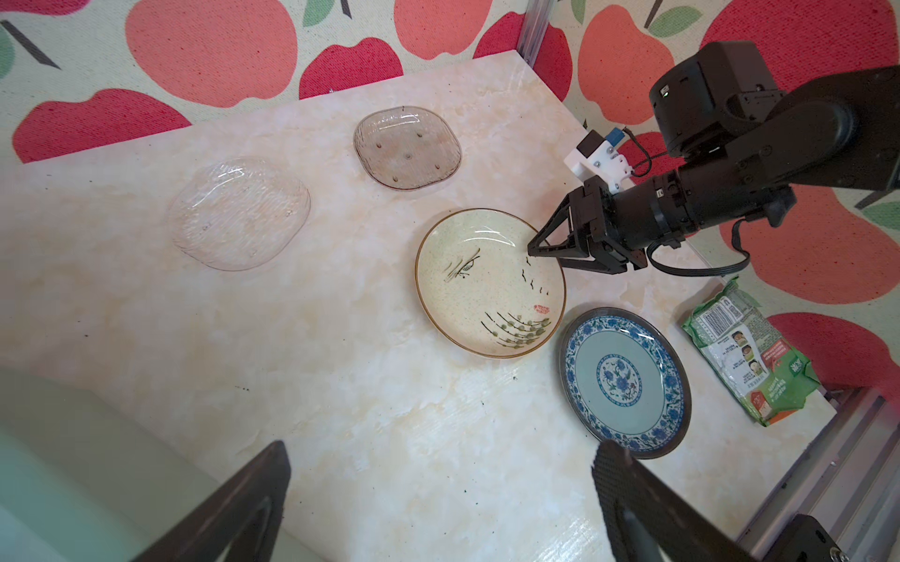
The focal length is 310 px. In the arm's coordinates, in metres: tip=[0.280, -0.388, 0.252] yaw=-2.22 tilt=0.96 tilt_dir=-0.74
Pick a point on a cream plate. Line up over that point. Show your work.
Cream plate: at (486, 282)
Where the gripper would land: (409, 455)
Gap right in the picture ≈ 0.088 m
Gap up in the picture ≈ 0.179 m
Picture right, in the arm's axes = (cos(yaw), sin(yaw)) = (cos(-2.22), sin(-2.22)) = (-0.605, -0.797)
Picture up, in the arm's axes = (-sin(yaw), cos(yaw)) = (0.797, -0.605)
Move = gap right × picture right + gap up × picture up = 0.088 × (-0.605, -0.797) + 0.179 × (0.797, -0.605) = (0.089, -0.178) m
Target = tip + move = (0.280, -0.388) + (0.089, -0.178) = (0.369, -0.566) m
Length of the move = √(0.089² + (-0.178)²) = 0.199 m
Lined up to begin with (within 0.02 m)? 0.199 ≥ 0.02, so no
